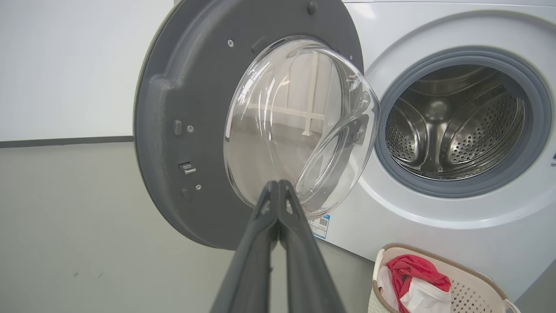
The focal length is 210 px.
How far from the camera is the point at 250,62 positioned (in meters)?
0.254

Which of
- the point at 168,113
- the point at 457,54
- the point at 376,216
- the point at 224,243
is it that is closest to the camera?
the point at 168,113

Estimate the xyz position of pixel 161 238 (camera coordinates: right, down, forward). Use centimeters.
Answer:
(-37.8, 23.3, 67.4)

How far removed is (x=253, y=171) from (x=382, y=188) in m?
0.449

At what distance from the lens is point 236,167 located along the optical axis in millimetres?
277

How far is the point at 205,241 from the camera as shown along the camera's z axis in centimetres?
27.7

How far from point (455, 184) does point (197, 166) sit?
58.8cm

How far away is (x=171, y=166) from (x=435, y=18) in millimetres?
545

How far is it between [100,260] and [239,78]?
2.182ft

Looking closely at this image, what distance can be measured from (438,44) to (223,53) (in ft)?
1.462

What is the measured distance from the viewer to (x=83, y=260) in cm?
56.9

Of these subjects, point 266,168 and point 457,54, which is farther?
point 457,54

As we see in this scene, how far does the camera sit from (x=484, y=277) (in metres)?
0.496

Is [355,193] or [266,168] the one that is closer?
[266,168]

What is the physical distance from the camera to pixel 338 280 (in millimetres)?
621

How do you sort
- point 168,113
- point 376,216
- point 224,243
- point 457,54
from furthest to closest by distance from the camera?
point 376,216 → point 457,54 → point 224,243 → point 168,113

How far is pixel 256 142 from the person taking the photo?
0.914 ft

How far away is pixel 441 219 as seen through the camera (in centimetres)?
53.4

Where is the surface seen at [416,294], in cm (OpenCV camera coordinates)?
(32.3, 29.9, 48.2)

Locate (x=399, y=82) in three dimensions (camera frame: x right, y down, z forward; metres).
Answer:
(0.271, -0.189, 0.469)

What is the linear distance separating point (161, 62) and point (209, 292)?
559 millimetres

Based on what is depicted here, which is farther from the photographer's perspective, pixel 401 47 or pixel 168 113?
pixel 401 47

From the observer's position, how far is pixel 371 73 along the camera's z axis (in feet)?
1.585
